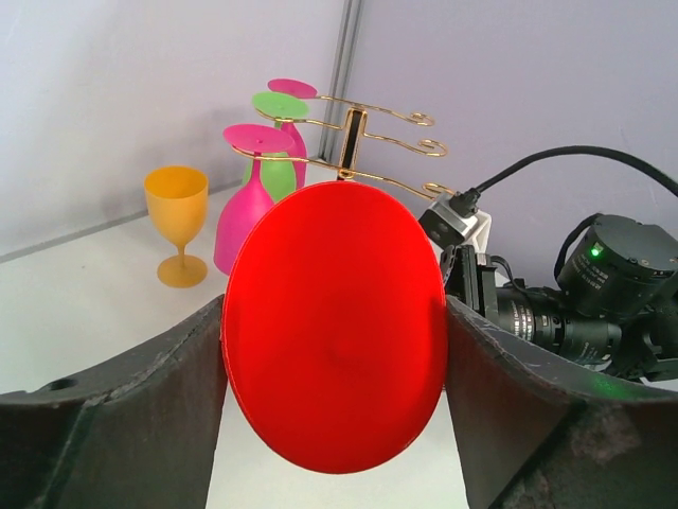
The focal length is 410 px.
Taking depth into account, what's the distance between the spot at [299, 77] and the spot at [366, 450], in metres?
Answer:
0.877 metres
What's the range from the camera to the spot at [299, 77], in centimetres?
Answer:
87.7 centimetres
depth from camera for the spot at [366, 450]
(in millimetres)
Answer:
122 millimetres
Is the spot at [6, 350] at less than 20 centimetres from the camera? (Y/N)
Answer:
N
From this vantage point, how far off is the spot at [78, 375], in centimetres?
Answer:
8.2 centimetres
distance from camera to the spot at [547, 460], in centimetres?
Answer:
7.0 centimetres
